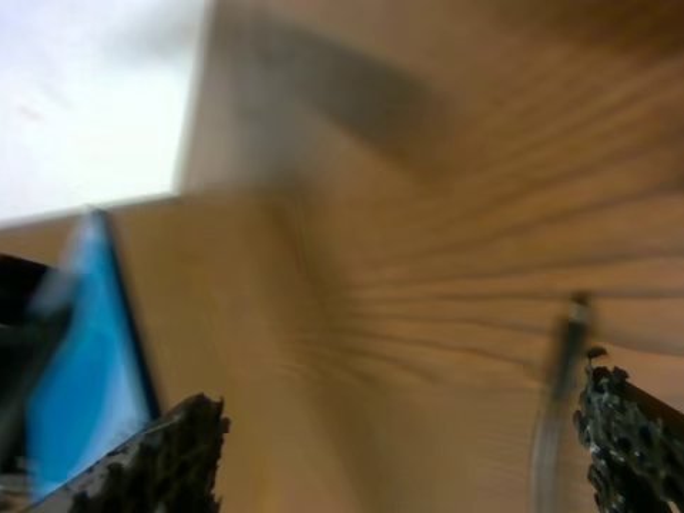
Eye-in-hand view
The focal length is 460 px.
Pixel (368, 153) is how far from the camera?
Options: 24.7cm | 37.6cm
24.7cm
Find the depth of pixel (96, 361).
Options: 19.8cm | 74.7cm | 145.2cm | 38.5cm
19.8cm
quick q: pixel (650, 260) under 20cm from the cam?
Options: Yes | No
Yes
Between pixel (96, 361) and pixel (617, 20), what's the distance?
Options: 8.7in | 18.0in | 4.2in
8.7in
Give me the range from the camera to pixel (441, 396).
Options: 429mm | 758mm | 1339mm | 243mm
243mm
